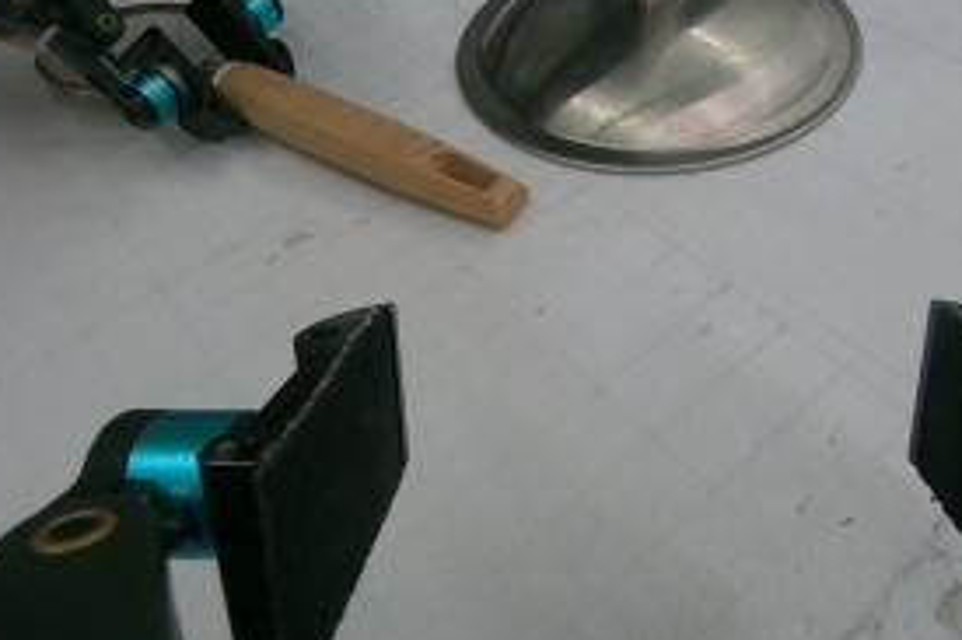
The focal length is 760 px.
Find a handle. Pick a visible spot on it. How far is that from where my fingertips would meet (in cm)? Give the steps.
Where the fingertips would meet: pixel (639, 379), depth ≈ 11.2 cm
Handle: pixel (306, 117), depth ≈ 23.9 cm
Ahead = object depth − fingertip depth = 23.9 − 11.2 = 12.7 cm
Right of the fingertips ≈ -9.5 cm
Down from the fingertips ≈ -7.3 cm
Straight-line distance = √(ahead² + right² + down²) = √(12.7² + (-9.5)² + (-7.3)²) = 17.5 cm
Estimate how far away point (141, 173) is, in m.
0.259
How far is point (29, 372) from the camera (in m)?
0.209
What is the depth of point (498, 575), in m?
0.164
